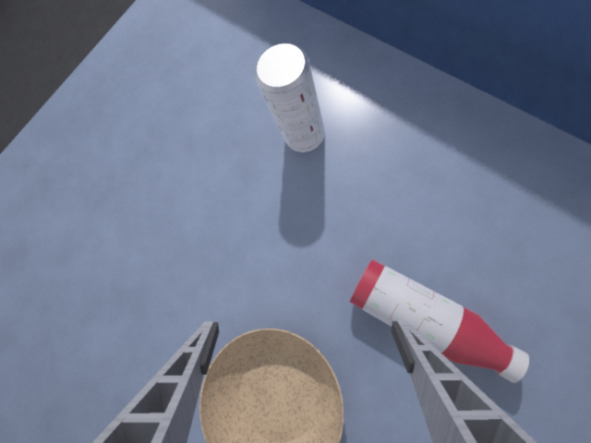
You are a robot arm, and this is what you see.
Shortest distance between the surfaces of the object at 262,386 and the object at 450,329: 5.7 cm
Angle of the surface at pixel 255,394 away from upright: 90 deg
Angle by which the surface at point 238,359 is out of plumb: 42 deg
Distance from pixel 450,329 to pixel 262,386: 20.8 cm
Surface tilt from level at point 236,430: 46 deg
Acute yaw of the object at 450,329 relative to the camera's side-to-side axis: 30 deg
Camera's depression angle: 72 deg
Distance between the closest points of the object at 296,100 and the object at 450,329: 15.9 cm
